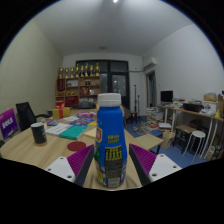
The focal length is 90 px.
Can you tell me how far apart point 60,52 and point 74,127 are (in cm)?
374.9

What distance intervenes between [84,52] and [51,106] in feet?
8.581

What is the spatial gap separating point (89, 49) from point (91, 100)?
2.173 meters

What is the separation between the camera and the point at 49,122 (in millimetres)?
631

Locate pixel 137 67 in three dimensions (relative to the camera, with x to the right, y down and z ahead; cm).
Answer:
(117.8, -207.9, 363.9)

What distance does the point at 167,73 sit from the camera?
6.946 feet

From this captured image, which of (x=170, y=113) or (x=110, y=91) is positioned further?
(x=110, y=91)

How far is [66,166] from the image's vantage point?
0.236 feet

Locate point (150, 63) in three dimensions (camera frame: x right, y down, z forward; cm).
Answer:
(145.0, -183.5, 273.8)

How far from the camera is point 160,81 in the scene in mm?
2596

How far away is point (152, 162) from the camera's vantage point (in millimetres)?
82

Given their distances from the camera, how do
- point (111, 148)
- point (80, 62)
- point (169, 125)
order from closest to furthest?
point (111, 148)
point (169, 125)
point (80, 62)

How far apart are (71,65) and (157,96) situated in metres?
3.727

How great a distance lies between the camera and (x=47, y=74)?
2077 millimetres

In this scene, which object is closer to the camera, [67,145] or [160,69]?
[67,145]

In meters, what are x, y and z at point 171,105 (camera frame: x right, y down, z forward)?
(1.614, -0.165, 1.992)

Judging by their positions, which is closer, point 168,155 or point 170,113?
point 168,155

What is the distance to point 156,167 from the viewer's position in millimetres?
69

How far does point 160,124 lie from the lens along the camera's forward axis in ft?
5.851

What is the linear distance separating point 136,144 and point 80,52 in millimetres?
4024

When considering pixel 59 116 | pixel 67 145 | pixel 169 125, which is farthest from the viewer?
pixel 169 125

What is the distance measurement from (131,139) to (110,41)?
10.782 ft

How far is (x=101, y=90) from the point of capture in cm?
356.2
